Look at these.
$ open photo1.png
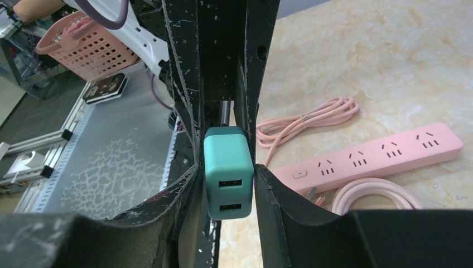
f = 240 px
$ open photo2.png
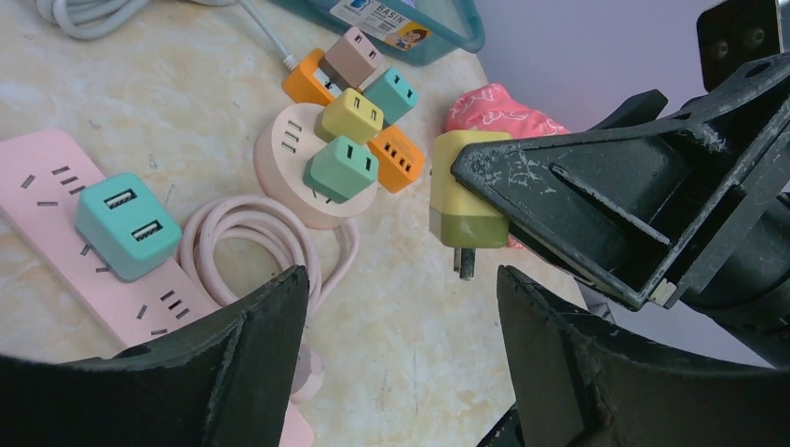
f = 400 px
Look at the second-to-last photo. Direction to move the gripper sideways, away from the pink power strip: left.
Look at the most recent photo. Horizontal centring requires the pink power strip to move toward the right.
